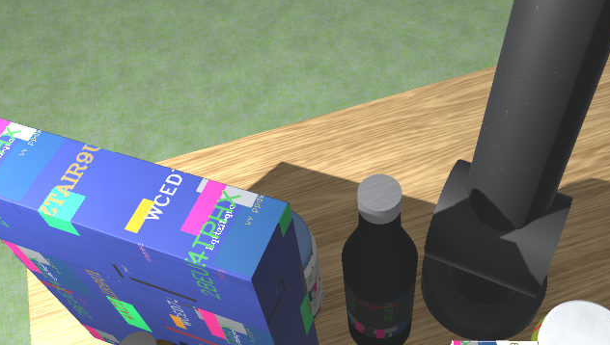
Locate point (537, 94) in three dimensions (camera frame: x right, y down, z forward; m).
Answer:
(0.150, -0.050, 0.432)

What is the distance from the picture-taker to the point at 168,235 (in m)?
0.394

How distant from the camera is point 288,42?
73.51 inches

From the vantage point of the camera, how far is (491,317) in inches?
23.54

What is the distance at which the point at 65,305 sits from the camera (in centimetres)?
59.2

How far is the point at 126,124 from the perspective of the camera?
1749 mm

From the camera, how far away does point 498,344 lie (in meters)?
0.448

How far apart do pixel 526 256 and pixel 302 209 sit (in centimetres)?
27.4

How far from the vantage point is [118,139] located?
5.658 ft

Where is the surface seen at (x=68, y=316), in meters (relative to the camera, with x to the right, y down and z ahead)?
(-0.236, 0.144, 0.676)

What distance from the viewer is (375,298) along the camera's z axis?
52.3 cm

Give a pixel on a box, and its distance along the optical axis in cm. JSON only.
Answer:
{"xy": [152, 254], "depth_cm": 39.9}

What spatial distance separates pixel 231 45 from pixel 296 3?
0.789 feet

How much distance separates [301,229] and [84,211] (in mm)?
213
